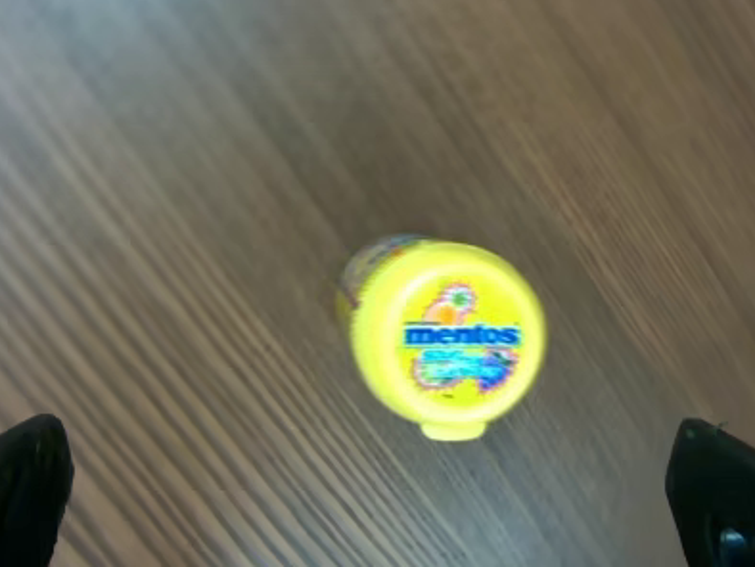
The Euclidean distance from the gripper fingertips to the yellow cylindrical printed can is 0.09 m.
